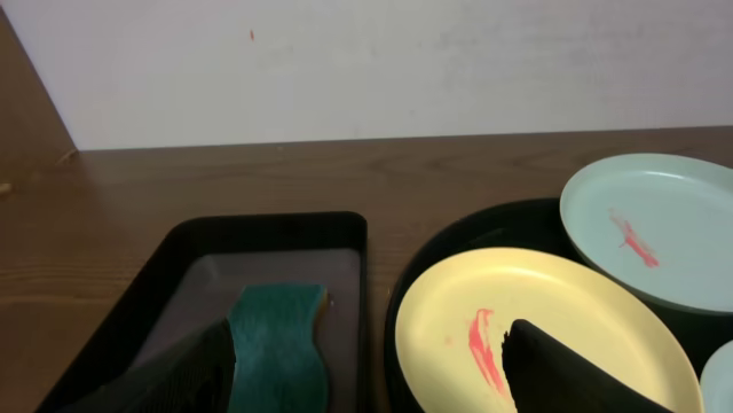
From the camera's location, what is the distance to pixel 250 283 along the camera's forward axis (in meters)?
0.340

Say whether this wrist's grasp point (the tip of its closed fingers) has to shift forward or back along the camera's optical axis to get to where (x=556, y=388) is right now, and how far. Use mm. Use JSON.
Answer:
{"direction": "back", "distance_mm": 24}

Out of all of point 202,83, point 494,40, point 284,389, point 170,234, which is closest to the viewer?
point 284,389

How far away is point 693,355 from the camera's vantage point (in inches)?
9.98

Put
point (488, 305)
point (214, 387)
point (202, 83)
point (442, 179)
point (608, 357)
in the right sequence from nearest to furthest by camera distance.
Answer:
point (214, 387) < point (608, 357) < point (488, 305) < point (442, 179) < point (202, 83)

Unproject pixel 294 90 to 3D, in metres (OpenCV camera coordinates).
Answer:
(-0.113, -0.179, 0.568)

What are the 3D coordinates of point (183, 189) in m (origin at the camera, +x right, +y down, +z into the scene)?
(-0.252, -0.024, 0.504)

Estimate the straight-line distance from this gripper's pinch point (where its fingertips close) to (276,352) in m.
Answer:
0.173

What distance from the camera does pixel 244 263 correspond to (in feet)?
1.193

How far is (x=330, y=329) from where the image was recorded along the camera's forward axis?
11.45 inches

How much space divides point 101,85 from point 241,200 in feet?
1.075

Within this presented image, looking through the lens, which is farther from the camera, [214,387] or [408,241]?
[408,241]

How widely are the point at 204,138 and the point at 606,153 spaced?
0.618 metres

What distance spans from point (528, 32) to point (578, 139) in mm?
177

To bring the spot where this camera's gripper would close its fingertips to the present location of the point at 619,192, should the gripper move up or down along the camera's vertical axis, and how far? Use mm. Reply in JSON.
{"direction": "up", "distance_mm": 49}

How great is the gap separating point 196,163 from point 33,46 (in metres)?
0.285

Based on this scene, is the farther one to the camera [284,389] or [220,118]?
[220,118]

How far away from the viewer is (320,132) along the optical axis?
60.4 cm

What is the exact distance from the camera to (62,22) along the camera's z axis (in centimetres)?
52.5

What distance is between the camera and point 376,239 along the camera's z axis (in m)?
0.390

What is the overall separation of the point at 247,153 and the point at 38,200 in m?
0.285

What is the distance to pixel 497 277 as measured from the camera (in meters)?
0.318

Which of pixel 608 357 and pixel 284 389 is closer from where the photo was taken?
pixel 284 389

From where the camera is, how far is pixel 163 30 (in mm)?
527

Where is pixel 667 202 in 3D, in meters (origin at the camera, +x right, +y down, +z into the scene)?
(0.294, -0.005, 0.363)

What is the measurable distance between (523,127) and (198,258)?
504mm

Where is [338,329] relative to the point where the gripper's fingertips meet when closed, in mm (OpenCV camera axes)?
(-23, 62, 195)
